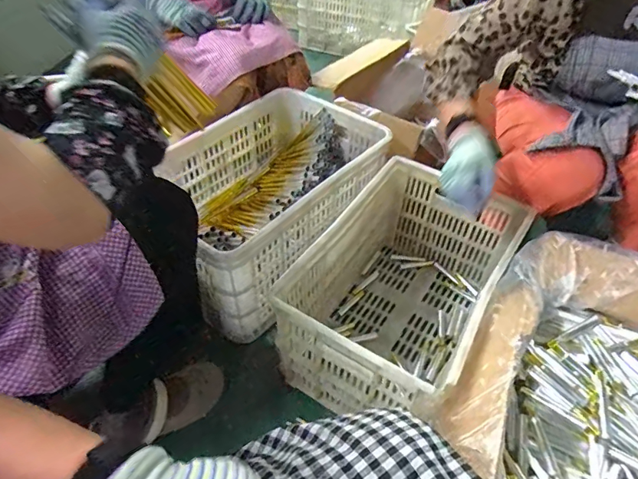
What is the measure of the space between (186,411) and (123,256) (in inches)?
14.12

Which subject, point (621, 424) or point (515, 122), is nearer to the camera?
point (621, 424)

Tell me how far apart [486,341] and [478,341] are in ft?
0.059

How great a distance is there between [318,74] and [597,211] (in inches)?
32.19

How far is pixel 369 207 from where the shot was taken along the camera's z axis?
0.961 m

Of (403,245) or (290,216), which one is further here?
(403,245)

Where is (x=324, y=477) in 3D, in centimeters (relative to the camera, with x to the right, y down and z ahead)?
(0.5, 22.7, 42.5)

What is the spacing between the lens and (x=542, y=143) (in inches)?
31.20

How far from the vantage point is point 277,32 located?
3.660 ft

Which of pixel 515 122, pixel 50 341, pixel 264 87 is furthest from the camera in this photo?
pixel 264 87

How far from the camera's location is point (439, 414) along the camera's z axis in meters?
0.634

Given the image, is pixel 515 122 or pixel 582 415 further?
pixel 515 122

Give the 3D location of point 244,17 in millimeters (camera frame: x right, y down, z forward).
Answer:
(-190, -564, 1130)

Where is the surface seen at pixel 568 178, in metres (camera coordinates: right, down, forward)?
(0.447, -0.109, 0.798)

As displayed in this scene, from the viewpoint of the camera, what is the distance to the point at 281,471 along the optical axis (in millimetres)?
435

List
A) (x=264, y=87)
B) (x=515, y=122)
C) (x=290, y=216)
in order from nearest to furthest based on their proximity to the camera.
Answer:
(x=290, y=216) < (x=515, y=122) < (x=264, y=87)

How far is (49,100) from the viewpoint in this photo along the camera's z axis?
0.634 m

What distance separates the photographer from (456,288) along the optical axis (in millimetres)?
1024

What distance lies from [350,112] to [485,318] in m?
0.601

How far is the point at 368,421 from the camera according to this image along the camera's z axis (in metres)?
0.479

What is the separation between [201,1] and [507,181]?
2.876 ft

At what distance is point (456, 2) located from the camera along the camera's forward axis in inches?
69.61

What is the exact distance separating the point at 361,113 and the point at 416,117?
431mm
